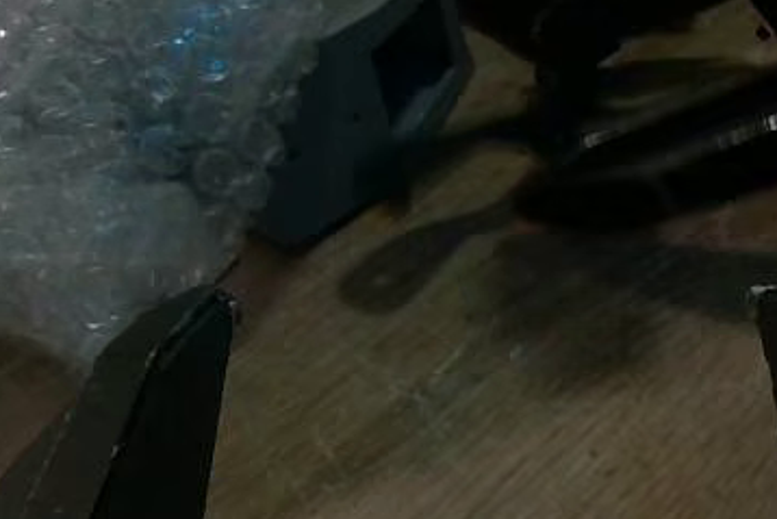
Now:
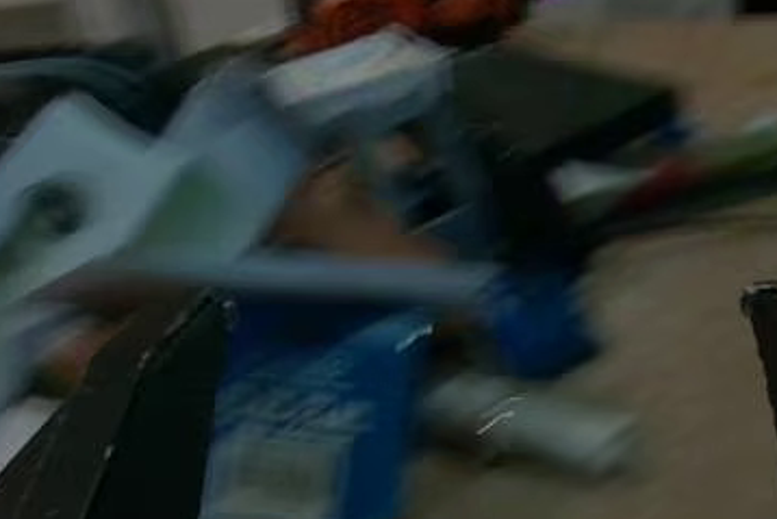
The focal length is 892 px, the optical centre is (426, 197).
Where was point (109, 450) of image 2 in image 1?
on the gripper
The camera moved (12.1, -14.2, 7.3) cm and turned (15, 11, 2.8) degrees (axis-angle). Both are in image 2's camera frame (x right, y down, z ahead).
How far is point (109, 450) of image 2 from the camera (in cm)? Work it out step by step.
In image 1: it moves with the camera, so can't triangulate
Estimated depth ≈ 7.3 cm
